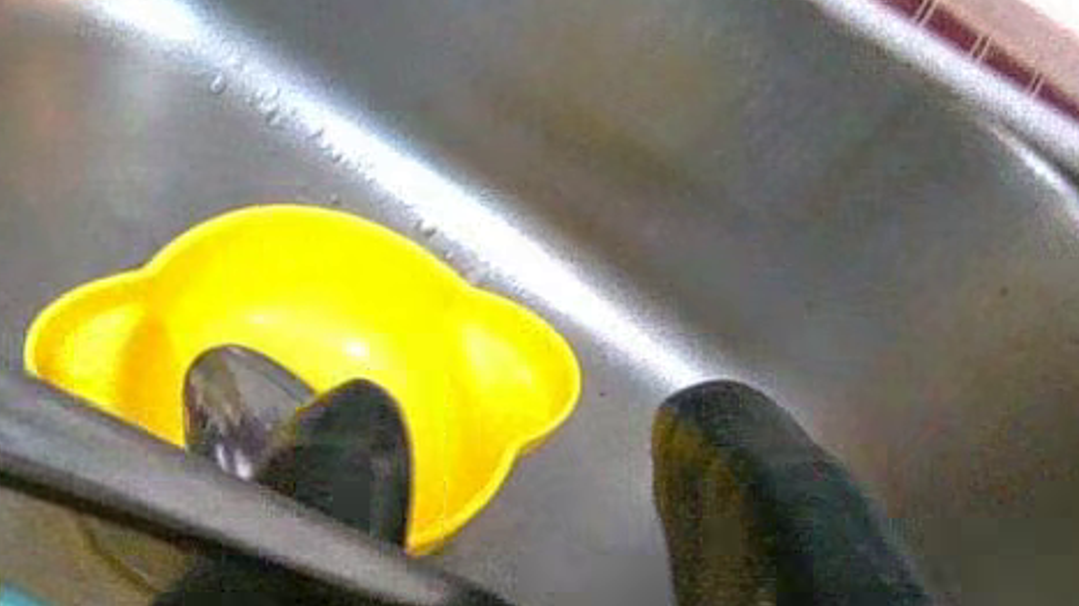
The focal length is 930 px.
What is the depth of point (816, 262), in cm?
29.6
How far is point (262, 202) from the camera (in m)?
0.316
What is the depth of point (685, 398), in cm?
9.8
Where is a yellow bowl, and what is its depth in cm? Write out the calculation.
Position in the image: (310, 355)
Endpoints: (131, 268), (531, 449)
Apparent size = √((531 - 131)² + (449 - 268)²) = 439 px
Physical size ≈ 11.1 cm
Distance = focal length × physical size / apparent size = 930 × 11.1 / 439 = 23.5 cm
